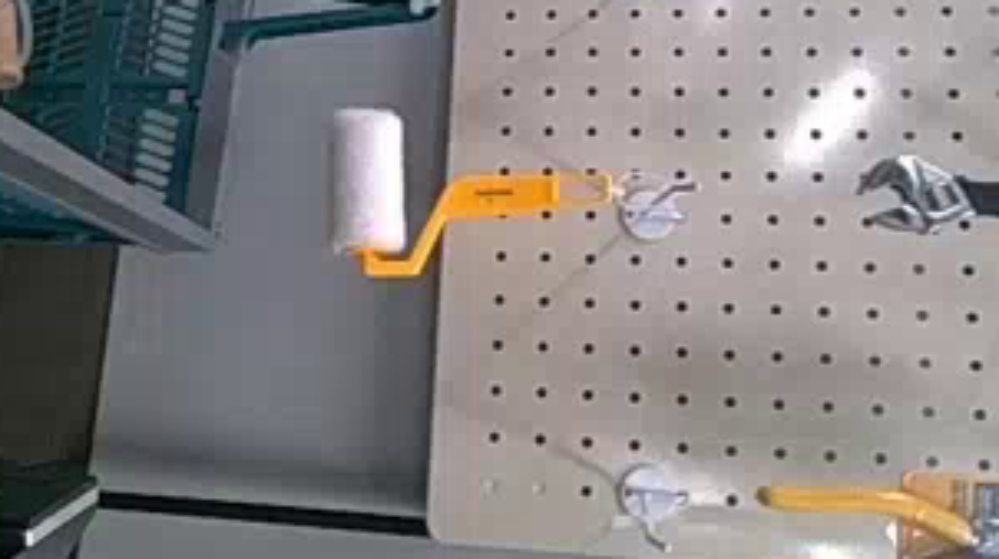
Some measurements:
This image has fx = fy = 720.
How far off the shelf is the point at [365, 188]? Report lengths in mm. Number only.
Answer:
143
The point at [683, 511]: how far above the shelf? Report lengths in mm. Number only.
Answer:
31
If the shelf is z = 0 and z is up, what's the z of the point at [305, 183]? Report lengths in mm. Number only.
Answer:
0
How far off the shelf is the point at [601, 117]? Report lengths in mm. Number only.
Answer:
32
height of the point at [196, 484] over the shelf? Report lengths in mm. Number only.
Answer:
0
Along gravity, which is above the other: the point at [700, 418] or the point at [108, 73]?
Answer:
point at [108, 73]
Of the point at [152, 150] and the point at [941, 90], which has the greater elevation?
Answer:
point at [152, 150]
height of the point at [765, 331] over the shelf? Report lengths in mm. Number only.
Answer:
29
